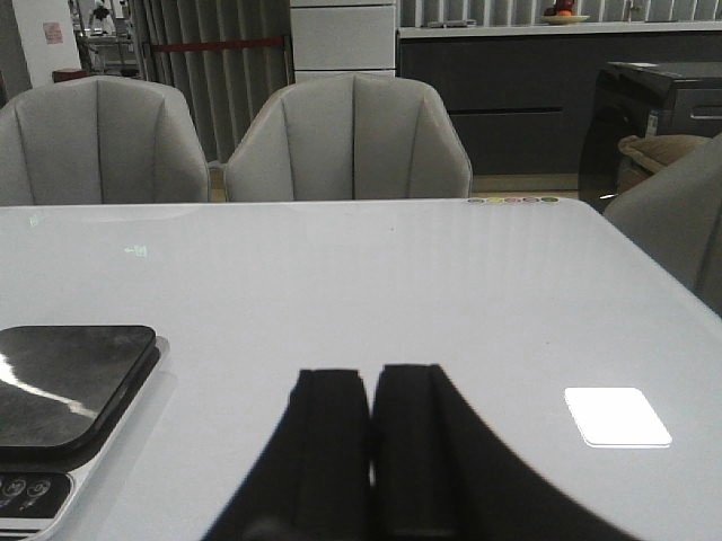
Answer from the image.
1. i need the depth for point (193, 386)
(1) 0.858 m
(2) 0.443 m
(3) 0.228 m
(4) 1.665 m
(2) 0.443 m
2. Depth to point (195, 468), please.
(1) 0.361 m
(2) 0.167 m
(1) 0.361 m
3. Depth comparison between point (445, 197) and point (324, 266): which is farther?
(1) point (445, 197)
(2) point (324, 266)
(1) point (445, 197)
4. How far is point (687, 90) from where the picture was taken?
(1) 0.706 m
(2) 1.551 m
(2) 1.551 m
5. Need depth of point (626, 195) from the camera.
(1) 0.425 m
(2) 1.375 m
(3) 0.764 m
(3) 0.764 m
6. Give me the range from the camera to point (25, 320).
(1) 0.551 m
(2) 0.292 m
(1) 0.551 m
